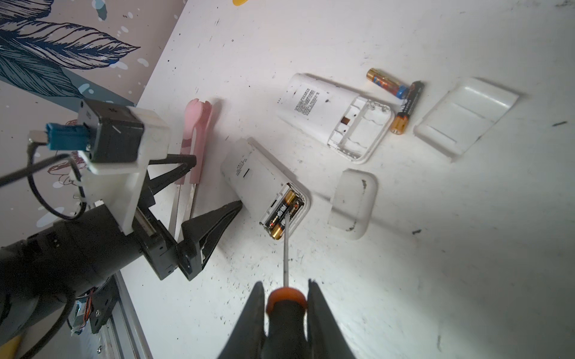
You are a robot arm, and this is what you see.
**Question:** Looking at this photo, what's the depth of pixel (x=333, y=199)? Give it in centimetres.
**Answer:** 18.0 centimetres, roughly.

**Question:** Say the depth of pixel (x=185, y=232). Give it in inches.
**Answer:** The depth is 7.0 inches.

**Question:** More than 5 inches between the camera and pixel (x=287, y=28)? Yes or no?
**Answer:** yes

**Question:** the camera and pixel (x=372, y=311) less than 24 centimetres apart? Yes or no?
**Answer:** yes

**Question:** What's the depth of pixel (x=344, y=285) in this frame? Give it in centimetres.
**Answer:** Approximately 16.6 centimetres.

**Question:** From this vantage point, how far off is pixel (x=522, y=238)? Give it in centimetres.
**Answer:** It's about 12.1 centimetres away.

